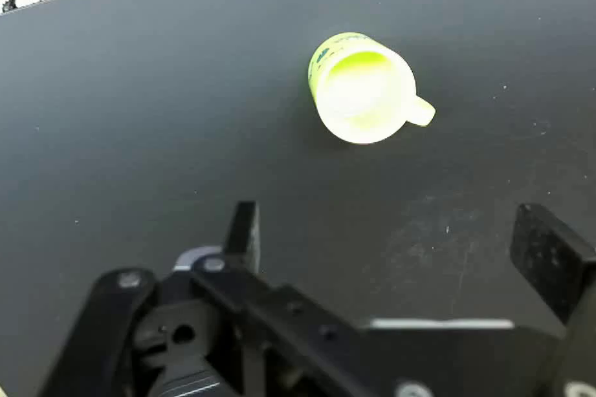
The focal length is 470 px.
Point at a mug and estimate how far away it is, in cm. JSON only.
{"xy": [363, 90], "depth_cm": 46.5}
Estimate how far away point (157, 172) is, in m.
0.523
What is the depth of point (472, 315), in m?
0.640
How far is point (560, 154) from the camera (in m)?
0.554
